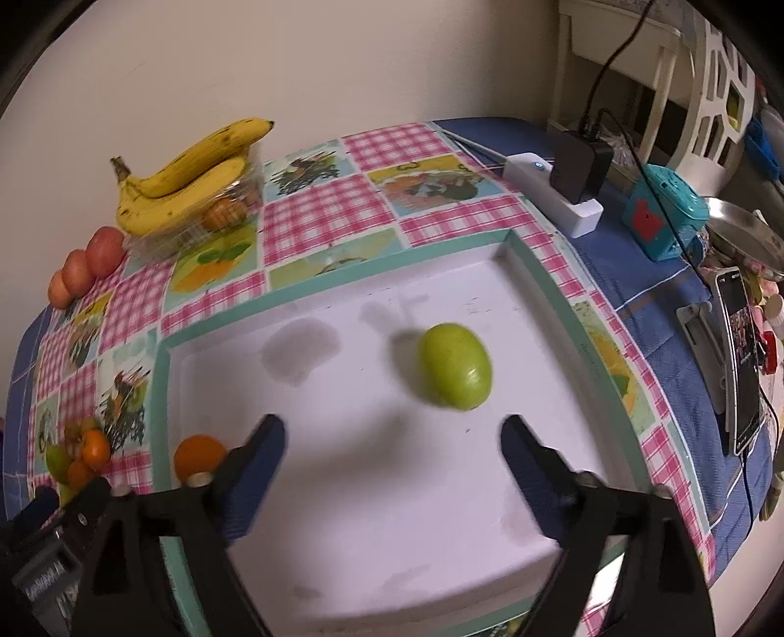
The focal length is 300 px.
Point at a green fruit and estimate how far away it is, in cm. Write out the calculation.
Position in the image: (455, 361)
Opposite edges: (436, 325), (477, 406)
Size in pixels = sqrt((477 - 436)**2 + (406 - 325)**2) = 91 px
True size ~ 5.0 cm
Distance = focal length * true size / size in pixels = 300 * 5.0 / 91 = 16.5 cm
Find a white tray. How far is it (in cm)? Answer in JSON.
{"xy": [396, 523], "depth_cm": 14.5}
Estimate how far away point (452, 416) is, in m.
0.17
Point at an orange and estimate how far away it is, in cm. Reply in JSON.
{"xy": [200, 452], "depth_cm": 14.6}
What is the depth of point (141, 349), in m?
0.22
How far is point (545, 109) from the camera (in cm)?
39.5
